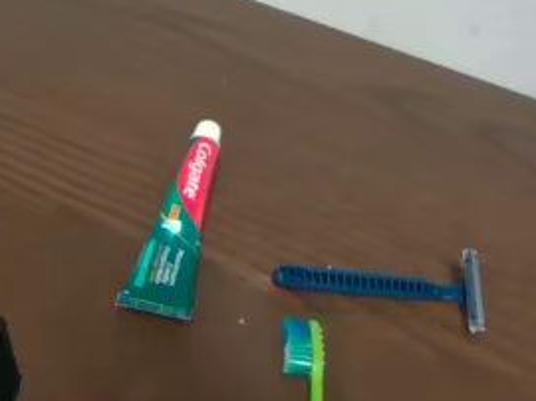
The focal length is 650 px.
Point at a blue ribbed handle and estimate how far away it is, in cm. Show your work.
Pixel: (296, 278)
Edges: (272, 275), (462, 292)
Span in the image = sqrt((462 - 272)^2 + (292 - 275)^2) = 191 px
True span ≈ 10.6 cm
Depth = focal length * true span / span in the image = 650 * 10.6 / 191 = 36.1 cm
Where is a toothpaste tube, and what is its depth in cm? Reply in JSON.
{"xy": [155, 292], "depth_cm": 29.6}
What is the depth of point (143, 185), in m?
0.370
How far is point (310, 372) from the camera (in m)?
0.285
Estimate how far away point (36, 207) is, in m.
0.334
